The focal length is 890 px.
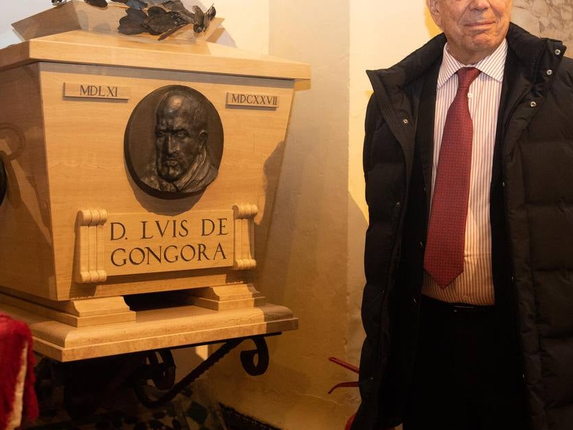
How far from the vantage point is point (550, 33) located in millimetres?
3159

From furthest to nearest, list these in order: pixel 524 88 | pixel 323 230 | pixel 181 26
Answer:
pixel 323 230 → pixel 181 26 → pixel 524 88

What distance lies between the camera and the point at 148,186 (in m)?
2.19

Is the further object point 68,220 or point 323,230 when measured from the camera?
point 323,230

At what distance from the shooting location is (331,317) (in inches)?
109

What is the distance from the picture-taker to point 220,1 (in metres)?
3.02

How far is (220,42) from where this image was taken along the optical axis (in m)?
3.02

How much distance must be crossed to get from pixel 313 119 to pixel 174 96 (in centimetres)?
73

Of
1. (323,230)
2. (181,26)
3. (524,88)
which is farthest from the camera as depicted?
(323,230)

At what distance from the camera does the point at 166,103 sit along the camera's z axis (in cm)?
218

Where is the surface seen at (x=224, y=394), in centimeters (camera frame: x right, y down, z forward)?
(-22, 64, 322)

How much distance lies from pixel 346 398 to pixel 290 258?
503mm

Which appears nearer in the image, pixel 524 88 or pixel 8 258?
pixel 524 88

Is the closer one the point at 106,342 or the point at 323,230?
the point at 106,342

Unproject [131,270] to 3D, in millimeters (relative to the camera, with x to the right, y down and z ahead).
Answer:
(-380, 137, 2203)

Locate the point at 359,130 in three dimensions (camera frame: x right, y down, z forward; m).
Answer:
(0.22, -0.26, 2.70)

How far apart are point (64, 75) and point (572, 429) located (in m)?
1.36

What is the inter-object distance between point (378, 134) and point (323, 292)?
2.70 ft

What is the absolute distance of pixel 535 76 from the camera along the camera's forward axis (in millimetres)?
1951

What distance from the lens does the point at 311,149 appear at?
2.84m

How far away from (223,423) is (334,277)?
68 cm

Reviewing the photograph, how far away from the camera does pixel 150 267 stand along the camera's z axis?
2231 millimetres

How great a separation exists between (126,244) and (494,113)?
3.05ft
